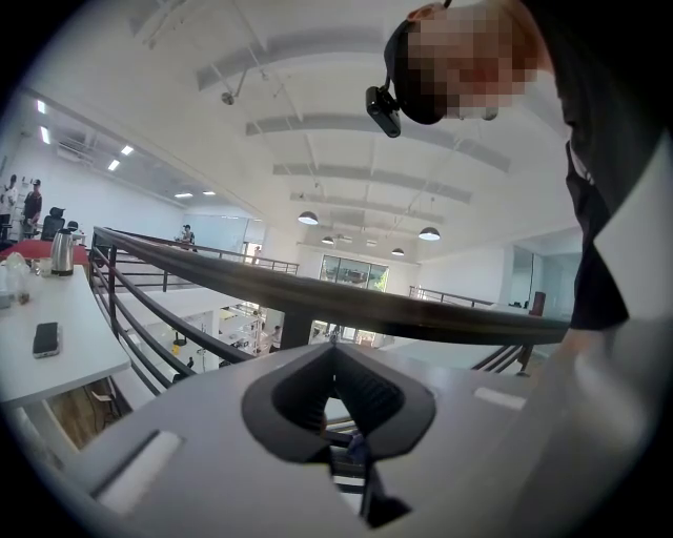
As the crow flies, the handrail located at 314,298 to point 207,328 is 3.95 meters.
Along the camera's viewing axis, the handrail located at 314,298 is 0.26 meters out.
Between point 281,190 and point 322,120, the distance is 2.80 meters.
Checking point 281,190 against point 322,120, the farther from the camera turns out to be point 281,190.
Of point 207,328 and point 454,289, the one nearer the lens is point 207,328.
The 3D distance between point 329,153 and point 365,180 comes to 1.01 meters.
In camera coordinates, point 365,180 has a depth of 3.43 meters.
